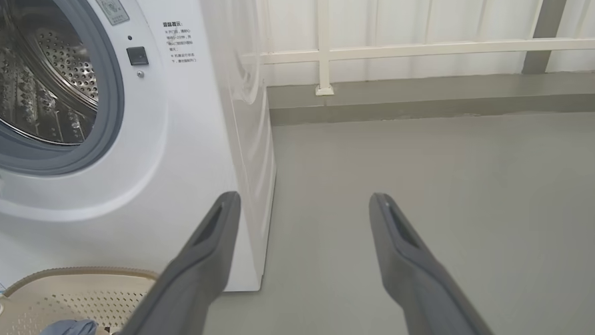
The picture puts pixel (269, 257) at a depth of 26.7 inches.
Subtracting the depth of pixel (395, 158) from that of the white railing at (470, 48) gives 6.7 inches.
The distance between the camera and pixel (489, 231) comes out to 27.1 inches.
Measured from the camera, pixel (137, 161) is 18.0 inches away.
By my estimate, pixel (189, 160) is 17.2 inches from the camera.
Along the camera's viewing axis, pixel (105, 83) is 15.4 inches out.
The depth of pixel (168, 115) is 15.9 inches.
